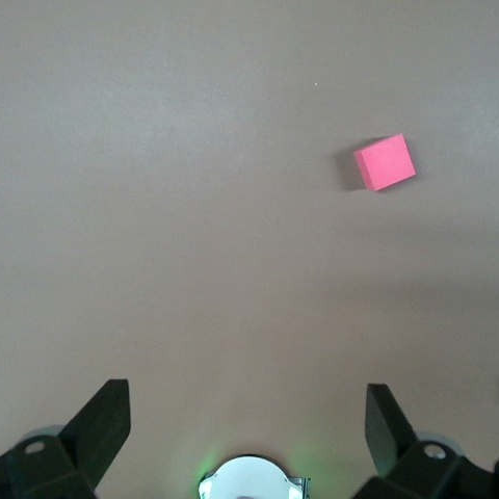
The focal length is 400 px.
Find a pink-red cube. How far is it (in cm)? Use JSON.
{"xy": [385, 160], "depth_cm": 54.9}
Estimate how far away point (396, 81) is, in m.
0.58
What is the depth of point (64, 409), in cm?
71.7
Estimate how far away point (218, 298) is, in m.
0.66
